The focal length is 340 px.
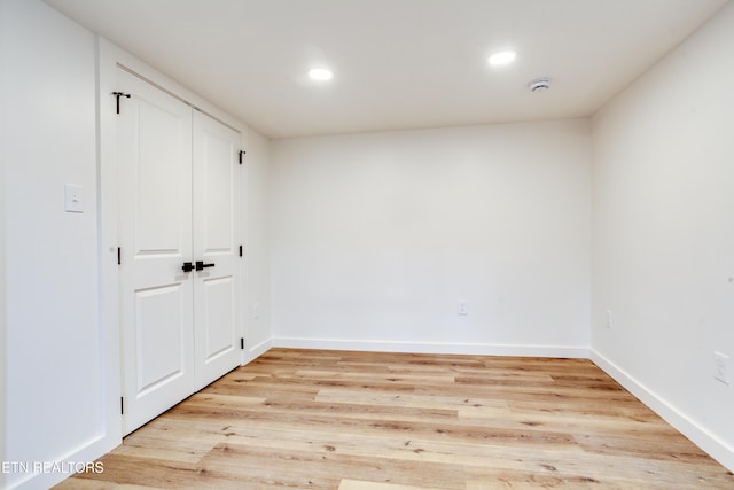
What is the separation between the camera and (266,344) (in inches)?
131

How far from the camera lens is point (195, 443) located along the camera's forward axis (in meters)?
1.79

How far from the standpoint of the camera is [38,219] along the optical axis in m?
1.42

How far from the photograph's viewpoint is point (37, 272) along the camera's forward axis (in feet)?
4.64

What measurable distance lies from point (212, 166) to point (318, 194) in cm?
107

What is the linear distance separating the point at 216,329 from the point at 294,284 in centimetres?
97

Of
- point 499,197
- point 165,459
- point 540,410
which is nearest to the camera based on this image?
point 165,459

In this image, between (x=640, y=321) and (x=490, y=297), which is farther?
(x=490, y=297)

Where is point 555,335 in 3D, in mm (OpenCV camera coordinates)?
(1673, 804, 3045)

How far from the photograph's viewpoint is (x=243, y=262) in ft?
9.69

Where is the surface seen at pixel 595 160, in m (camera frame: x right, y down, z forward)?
(1.90, -0.71, 2.86)

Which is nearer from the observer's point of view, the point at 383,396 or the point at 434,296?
the point at 383,396

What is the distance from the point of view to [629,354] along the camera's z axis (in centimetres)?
237

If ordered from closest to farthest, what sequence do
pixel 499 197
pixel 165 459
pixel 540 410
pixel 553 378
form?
pixel 165 459 → pixel 540 410 → pixel 553 378 → pixel 499 197

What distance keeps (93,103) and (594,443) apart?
9.86ft

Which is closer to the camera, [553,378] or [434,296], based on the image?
[553,378]

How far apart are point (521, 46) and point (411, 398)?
86.3 inches

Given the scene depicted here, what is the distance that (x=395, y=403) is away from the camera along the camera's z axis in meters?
2.23

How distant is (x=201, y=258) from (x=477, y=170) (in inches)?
94.9

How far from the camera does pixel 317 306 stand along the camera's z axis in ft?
11.2

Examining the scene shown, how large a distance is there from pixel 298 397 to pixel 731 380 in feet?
7.46

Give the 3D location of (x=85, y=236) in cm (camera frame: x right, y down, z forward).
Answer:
(-131, -4, 160)

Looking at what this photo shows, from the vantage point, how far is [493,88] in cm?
233
